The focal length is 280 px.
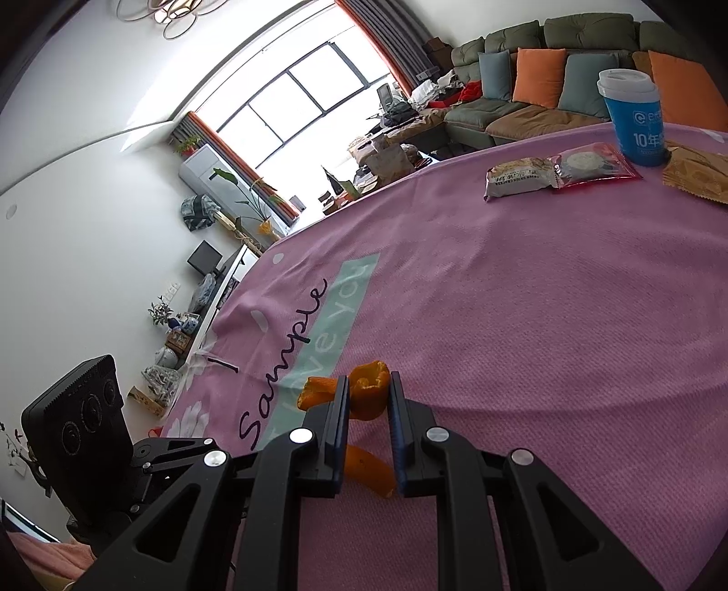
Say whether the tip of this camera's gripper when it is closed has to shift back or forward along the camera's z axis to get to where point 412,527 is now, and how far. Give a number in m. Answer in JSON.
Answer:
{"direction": "back", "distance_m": 0.038}

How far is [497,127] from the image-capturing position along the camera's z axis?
1.076 metres

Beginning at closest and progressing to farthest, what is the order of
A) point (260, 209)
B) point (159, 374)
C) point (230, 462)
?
point (230, 462), point (159, 374), point (260, 209)

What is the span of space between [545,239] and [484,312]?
0.063 m

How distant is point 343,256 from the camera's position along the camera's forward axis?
0.907ft

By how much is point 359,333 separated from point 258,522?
14.9 cm

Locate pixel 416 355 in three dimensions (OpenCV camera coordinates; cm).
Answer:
(2.6, 2.2, 14.9)

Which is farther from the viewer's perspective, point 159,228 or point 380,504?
point 159,228

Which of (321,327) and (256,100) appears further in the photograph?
(256,100)

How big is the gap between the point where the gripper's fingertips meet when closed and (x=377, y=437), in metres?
0.026

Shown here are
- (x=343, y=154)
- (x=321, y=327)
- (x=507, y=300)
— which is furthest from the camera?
(x=343, y=154)

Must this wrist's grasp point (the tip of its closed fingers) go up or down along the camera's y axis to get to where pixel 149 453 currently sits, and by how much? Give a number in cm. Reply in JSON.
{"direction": "down", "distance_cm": 6.3}

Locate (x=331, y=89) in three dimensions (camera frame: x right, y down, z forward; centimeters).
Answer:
(-59.5, -371.5, 349.0)

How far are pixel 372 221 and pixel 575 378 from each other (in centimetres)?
24.9

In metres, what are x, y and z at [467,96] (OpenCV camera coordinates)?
(0.777, -1.695, 1.578)

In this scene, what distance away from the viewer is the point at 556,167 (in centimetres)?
16.2

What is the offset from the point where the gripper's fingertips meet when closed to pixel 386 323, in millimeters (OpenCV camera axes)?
(11, -31, 51)

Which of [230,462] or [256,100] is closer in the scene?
[230,462]

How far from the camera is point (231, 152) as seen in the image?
9.247ft

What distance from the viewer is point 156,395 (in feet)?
4.655

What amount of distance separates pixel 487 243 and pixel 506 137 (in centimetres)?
131.9

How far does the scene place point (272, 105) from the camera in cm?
351.9

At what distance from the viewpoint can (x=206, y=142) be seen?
2.627 metres

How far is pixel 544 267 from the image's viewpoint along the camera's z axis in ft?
0.427

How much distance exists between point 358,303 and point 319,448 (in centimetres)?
14.3

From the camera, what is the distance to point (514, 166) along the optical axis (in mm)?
183

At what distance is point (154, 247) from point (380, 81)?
13.458 ft
